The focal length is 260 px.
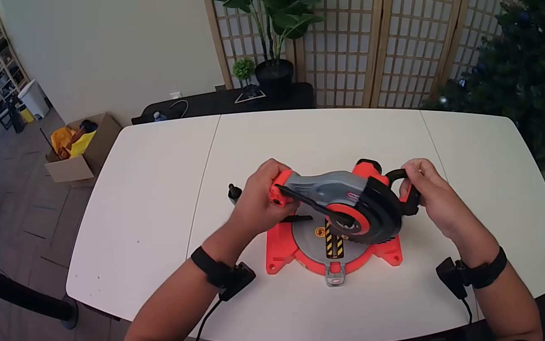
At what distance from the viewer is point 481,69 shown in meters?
0.748

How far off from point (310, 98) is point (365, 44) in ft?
1.319

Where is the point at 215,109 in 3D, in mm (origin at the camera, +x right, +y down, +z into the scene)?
(-285, -297, 1221)

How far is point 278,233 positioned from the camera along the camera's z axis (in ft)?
1.524

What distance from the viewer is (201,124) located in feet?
2.416

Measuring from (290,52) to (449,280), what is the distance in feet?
3.874

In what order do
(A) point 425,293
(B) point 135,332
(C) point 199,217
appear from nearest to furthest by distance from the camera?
(B) point 135,332 → (A) point 425,293 → (C) point 199,217

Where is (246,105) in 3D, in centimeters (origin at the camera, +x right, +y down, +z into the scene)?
(-13.0, -31.1, 119.7)

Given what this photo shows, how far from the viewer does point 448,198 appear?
0.268m

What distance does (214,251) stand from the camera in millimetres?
345

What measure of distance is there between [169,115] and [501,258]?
1.424 m

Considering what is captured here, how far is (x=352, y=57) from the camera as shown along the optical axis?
1.159 metres

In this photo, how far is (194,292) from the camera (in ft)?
1.032

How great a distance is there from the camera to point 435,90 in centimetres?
118.9

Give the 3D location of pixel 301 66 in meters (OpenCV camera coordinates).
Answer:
(0.140, -0.531, 1.226)

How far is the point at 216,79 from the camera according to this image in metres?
1.471

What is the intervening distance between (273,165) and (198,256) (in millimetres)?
175

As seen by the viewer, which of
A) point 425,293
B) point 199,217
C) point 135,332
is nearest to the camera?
point 135,332

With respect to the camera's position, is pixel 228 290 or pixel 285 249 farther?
pixel 285 249

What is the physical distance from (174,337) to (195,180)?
387 mm

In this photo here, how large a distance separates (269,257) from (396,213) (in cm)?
25.2

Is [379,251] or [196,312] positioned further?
[379,251]
